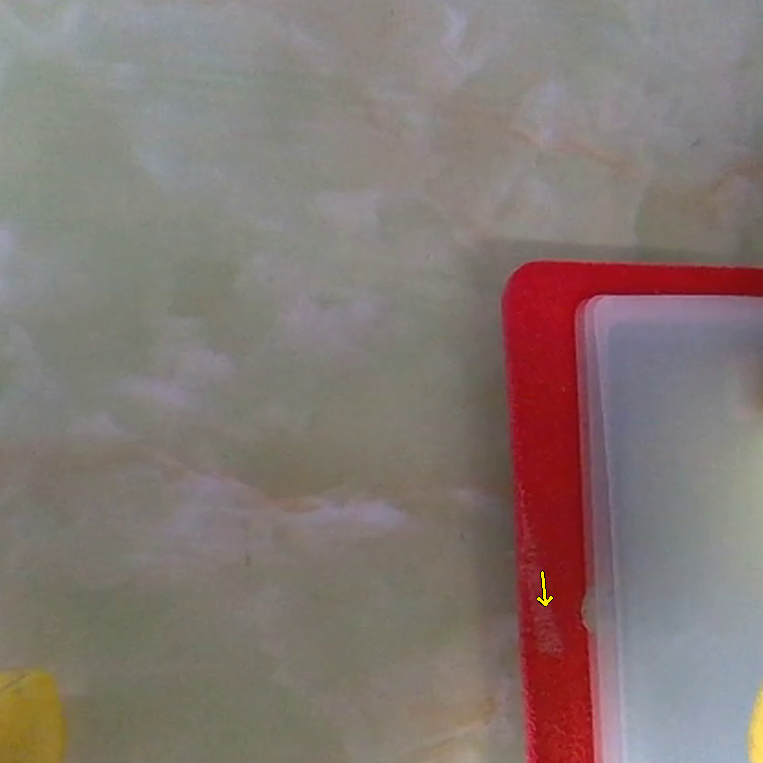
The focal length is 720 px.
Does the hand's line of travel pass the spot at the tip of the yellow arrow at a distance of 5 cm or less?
Yes
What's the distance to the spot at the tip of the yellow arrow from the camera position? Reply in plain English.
In camera coordinates, the spot at the tip of the yellow arrow has a depth of 11.0 cm.
